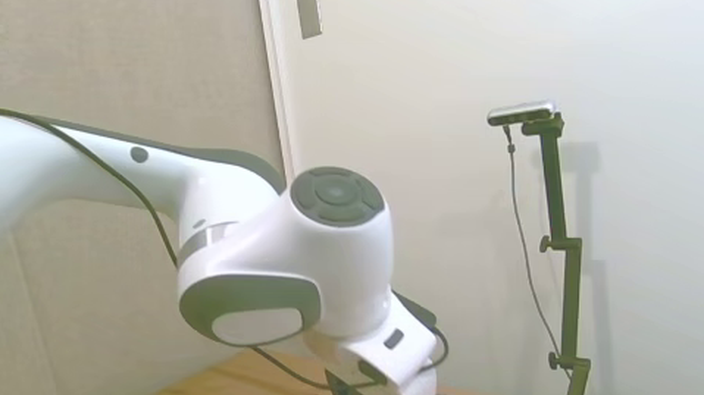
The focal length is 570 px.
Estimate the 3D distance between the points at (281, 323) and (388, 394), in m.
0.17
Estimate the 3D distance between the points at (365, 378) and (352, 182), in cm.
22.0
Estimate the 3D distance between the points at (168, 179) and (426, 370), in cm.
28.6
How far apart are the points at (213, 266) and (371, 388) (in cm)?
22.9
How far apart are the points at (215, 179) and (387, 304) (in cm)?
18.2
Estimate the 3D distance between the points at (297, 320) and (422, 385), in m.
0.15
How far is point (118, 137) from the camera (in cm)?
46.1
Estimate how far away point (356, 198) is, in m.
0.42
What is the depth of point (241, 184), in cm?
48.3
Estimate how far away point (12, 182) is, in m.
0.38
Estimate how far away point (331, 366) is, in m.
0.61
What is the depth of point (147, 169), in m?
0.47
